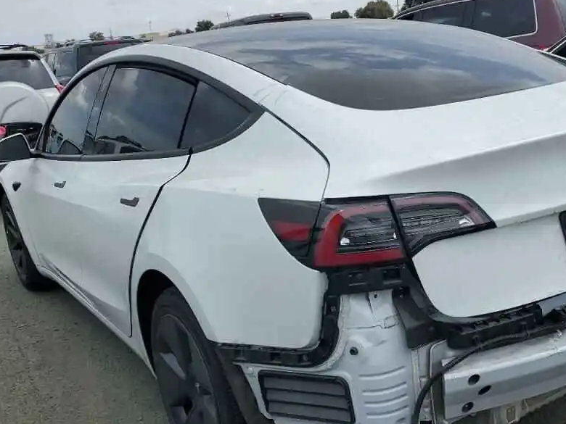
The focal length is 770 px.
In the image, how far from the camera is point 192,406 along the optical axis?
2.96 metres

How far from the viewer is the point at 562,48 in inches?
220

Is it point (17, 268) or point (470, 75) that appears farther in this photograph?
point (17, 268)

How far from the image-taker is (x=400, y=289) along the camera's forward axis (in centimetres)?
217

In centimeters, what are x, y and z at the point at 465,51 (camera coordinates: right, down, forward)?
(77, -68, 325)

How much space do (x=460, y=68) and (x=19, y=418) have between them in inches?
103

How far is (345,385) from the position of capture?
7.29 ft

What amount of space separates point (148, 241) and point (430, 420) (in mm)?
1291

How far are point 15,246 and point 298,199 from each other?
3.98 meters

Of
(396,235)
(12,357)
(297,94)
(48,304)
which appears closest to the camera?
(396,235)

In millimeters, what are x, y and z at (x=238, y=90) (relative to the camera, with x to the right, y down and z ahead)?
(-156, -435, 2803)

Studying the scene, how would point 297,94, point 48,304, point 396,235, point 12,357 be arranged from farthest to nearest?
point 48,304 > point 12,357 > point 297,94 > point 396,235

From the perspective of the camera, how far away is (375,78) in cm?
281

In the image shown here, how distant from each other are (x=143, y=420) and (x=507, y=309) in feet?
6.58

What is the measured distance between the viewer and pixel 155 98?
333 cm

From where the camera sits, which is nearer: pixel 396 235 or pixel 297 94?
pixel 396 235

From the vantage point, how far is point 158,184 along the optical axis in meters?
2.97

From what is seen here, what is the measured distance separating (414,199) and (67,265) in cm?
262

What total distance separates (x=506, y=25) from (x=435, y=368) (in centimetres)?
707

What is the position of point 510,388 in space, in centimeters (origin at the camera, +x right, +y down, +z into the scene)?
(68, 53, 226)

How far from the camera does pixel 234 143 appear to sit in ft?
8.87

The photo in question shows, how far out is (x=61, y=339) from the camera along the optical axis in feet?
15.5

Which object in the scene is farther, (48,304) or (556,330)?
(48,304)
